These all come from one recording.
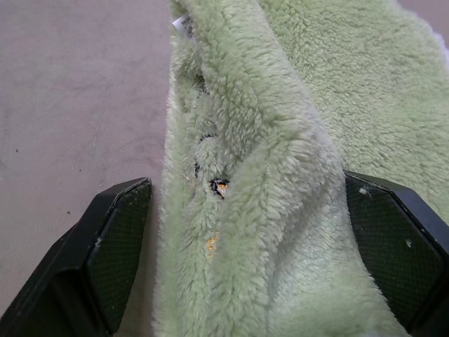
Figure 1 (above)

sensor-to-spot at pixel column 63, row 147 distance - 4.5 inches
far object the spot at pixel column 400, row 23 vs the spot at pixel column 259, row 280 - the spot at pixel column 400, row 23
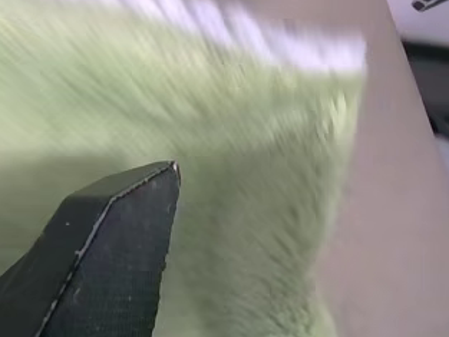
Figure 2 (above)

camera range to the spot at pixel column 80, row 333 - 2.7 inches
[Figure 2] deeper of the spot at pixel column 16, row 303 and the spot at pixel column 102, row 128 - the spot at pixel column 102, row 128
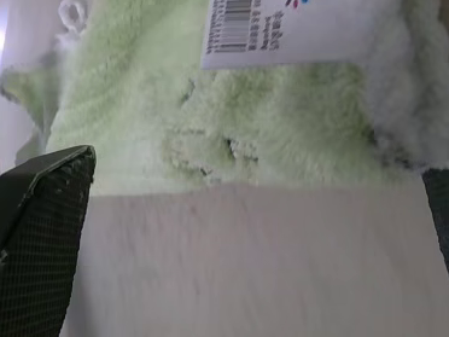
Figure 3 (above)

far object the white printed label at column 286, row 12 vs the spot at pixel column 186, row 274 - the spot at pixel column 186, row 274
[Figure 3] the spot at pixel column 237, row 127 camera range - 4.5 inches
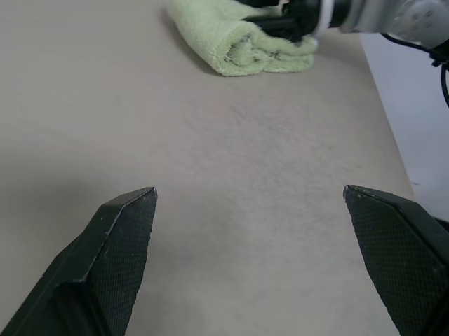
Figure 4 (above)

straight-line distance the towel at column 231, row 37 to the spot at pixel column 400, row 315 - 9.5 inches
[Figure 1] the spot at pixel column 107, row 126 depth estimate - 4.7 inches
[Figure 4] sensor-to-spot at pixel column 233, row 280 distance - 6.6 inches
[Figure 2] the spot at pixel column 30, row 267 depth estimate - 2.8 inches
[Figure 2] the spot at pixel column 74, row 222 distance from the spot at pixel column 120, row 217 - 0.3 inches
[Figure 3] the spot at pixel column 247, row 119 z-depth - 4.4 inches
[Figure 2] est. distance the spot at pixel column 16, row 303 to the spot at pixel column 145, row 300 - 1.0 inches
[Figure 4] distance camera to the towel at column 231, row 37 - 9.8 inches
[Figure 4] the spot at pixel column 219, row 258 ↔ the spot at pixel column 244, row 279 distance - 0.8 inches
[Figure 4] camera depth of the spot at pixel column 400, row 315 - 2.8 inches
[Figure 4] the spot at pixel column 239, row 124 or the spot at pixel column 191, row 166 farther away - the spot at pixel column 239, row 124
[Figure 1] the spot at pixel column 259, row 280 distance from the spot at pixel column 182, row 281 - 1.0 inches
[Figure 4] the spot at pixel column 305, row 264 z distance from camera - 7.5 inches
